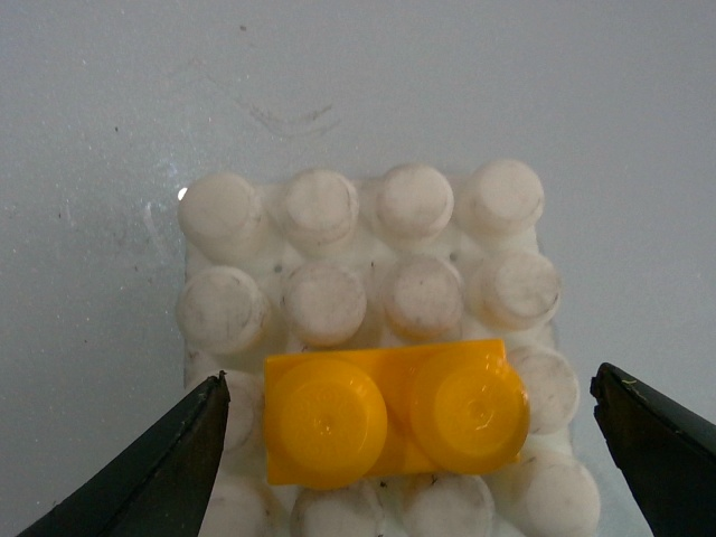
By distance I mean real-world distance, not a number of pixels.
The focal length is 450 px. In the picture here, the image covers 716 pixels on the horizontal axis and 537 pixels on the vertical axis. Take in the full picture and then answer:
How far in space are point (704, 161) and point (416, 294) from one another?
0.488 feet

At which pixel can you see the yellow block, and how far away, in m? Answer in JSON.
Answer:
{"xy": [394, 411], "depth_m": 0.101}

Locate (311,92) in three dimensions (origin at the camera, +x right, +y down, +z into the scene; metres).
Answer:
(-0.019, -0.075, 0.182)

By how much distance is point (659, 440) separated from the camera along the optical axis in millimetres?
80

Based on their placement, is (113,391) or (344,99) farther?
(344,99)

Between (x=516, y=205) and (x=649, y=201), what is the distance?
0.075m

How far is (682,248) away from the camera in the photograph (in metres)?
0.172

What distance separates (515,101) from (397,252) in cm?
9.4

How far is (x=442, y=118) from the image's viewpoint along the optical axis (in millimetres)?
180

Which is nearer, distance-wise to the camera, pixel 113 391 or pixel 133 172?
pixel 113 391

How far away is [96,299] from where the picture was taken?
0.514 feet

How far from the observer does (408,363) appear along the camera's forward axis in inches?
4.09

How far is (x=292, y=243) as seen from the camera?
141 millimetres

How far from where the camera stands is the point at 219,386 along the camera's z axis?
0.304 ft

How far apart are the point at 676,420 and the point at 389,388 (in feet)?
0.179

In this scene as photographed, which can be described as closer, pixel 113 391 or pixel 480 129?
pixel 113 391

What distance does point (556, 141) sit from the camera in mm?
181

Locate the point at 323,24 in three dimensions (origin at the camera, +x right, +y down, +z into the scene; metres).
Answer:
(-0.015, -0.108, 0.191)
